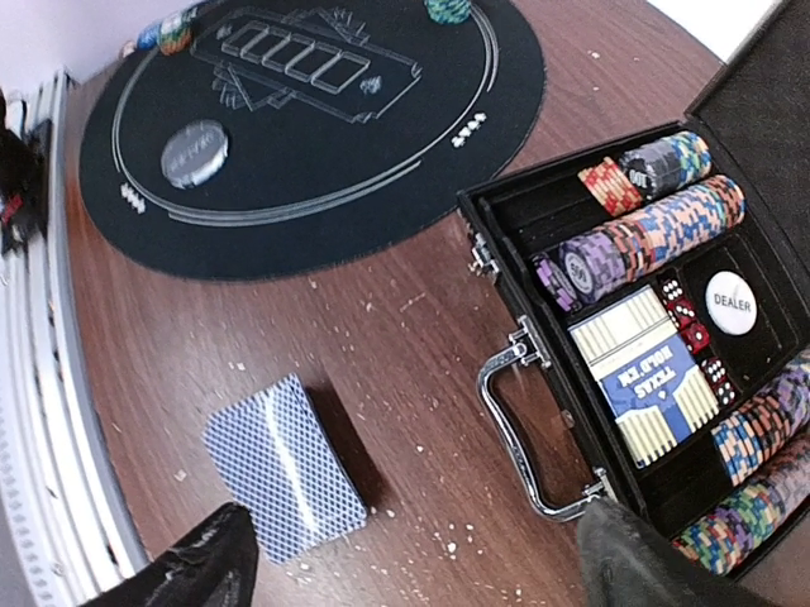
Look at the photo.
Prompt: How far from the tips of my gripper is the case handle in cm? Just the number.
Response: 15.0

